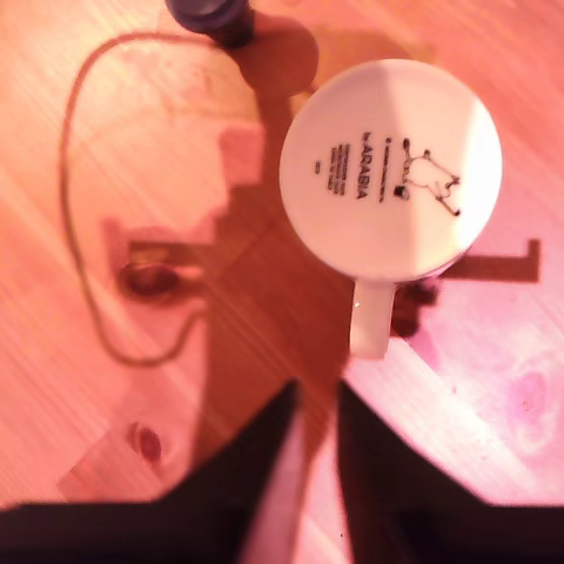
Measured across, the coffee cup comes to 0.069 m.
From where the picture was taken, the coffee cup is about 0.170 m away.
